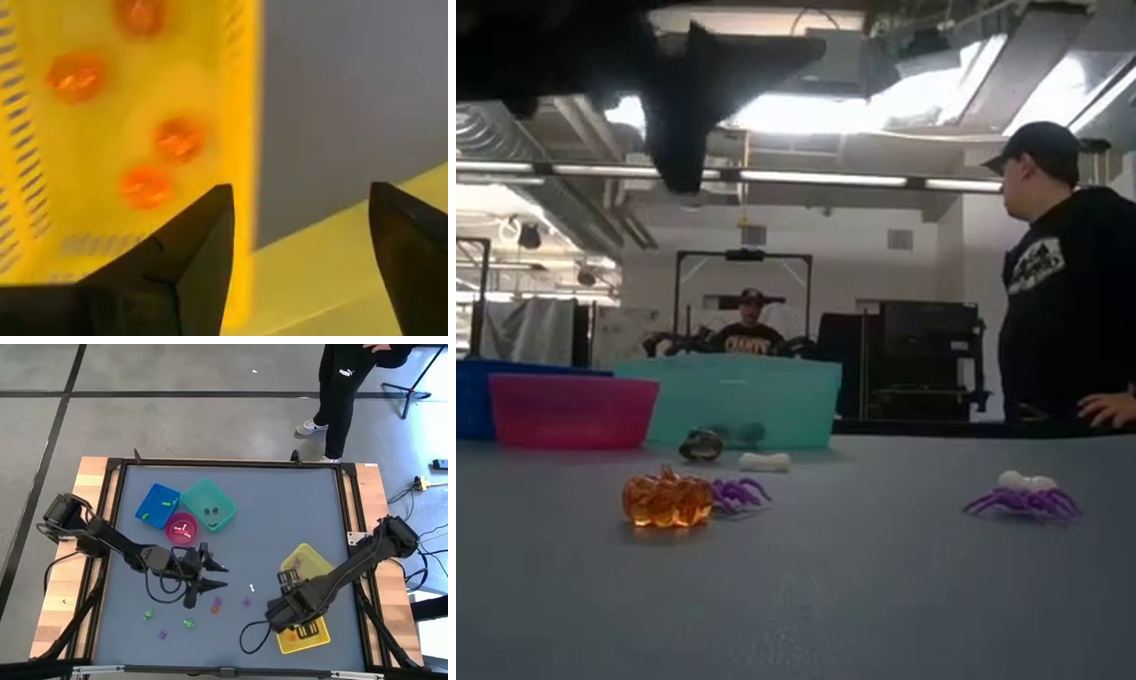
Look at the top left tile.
If the end effector should aim straight at the slotted yellow basket at [51, 103], what in-plane move is needed?
110 mm left; 5 mm up
What is the projected distance from the fingertips to the slotted yellow basket at [51, 103] along the approach direction?
~88 mm
